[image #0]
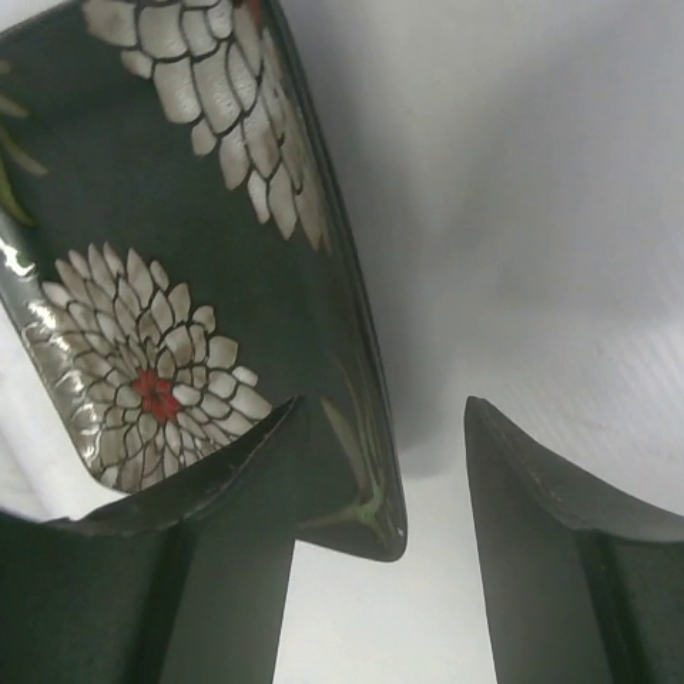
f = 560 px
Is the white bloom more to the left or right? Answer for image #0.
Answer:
left
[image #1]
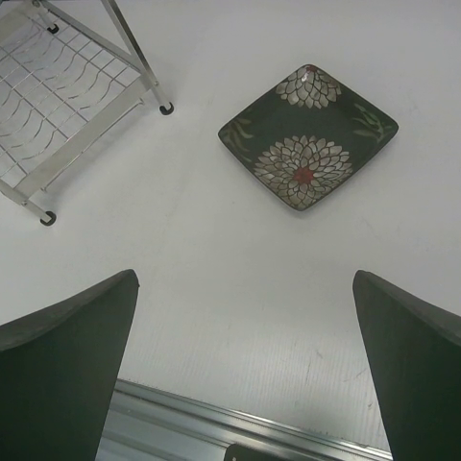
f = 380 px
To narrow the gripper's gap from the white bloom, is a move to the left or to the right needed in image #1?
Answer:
right
